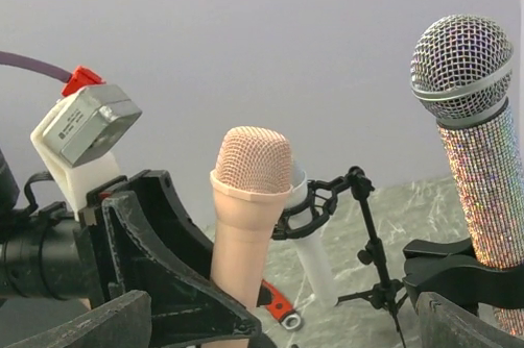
[request] What is the forward (approach-axis) distance from the jaw tips to the clip stand located at (445, 271)?
[a] 21 cm
[b] 5 cm
[c] 10 cm
[reply] [c] 10 cm
[request] What is the forward (approach-axis) distance from the jaw tips to the glittery microphone located at (460, 70)?
[a] 8 cm
[b] 12 cm
[reply] [b] 12 cm
[request] How much left-right adjustment before the fingers are lined up with the glittery microphone located at (460, 70)?
[a] 8 cm to the left
[b] 8 cm to the right
[reply] [b] 8 cm to the right
[request] In this wrist-cam shot, is the clip stand located at (445, 271) on the left or the right side of the fingers?
[a] left
[b] right
[reply] [b] right
